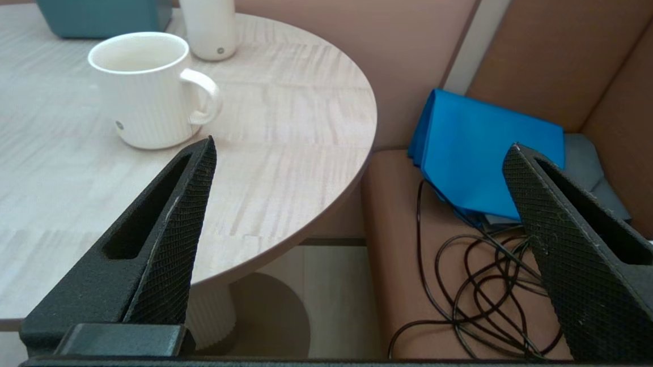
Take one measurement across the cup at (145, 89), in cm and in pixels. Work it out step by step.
True size ~ 9.7 cm
Edges: (106, 114), (187, 64)
Size in the image = sqrt((187 - 106)**2 + (114 - 64)**2) = 95 px
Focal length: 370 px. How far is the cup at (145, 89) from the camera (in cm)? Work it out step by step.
Depth = focal length * true size / size in the image = 370 * 9.7 / 95 = 37.8 cm
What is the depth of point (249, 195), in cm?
34.7
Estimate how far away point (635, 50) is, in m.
0.69
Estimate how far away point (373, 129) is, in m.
0.43
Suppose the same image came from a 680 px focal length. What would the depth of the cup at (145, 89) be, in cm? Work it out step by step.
Depth = focal length * true size / size in the image = 680 * 9.7 / 95 = 69.4 cm
